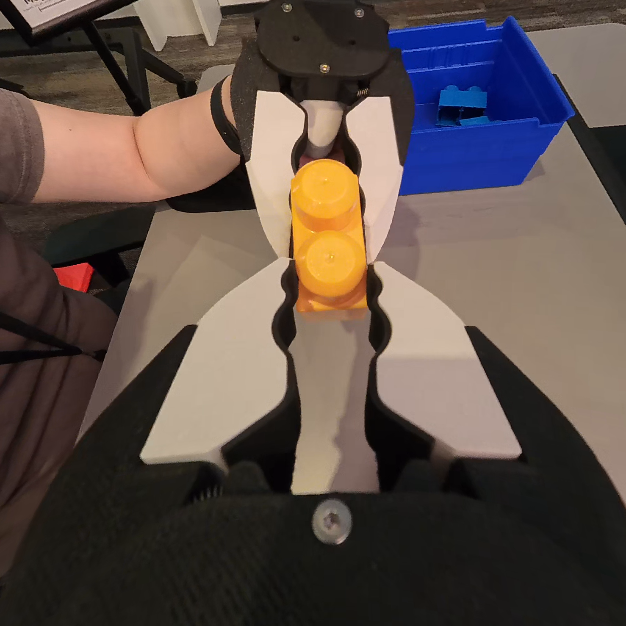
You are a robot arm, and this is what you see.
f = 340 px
What's the camera's distance to pixel <52, 160>? About 14.0 in.
Which is closest to the camera between pixel <563, 281> and pixel <461, 427>? Pixel <461, 427>.
how much deeper in the frame is pixel <211, 131> than pixel <437, 456> About 11.0 in.
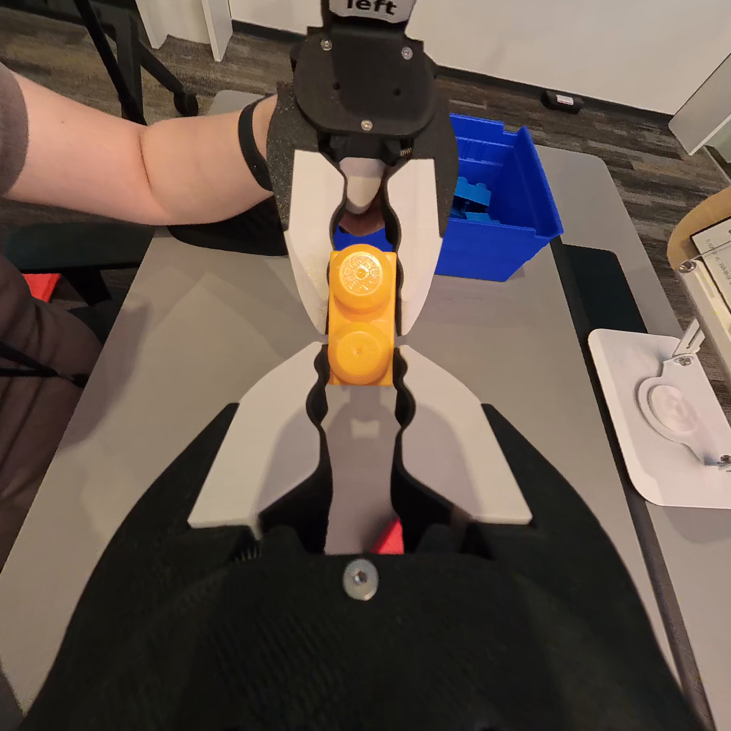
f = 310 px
What's the camera's distance to pixel <687, 104>? About 91.7 in.
Which is closest to the camera between pixel <613, 415> and pixel <76, 465>? Pixel <76, 465>.
how much deeper in the frame is pixel <728, 70> than pixel <176, 367> About 69.6 in.
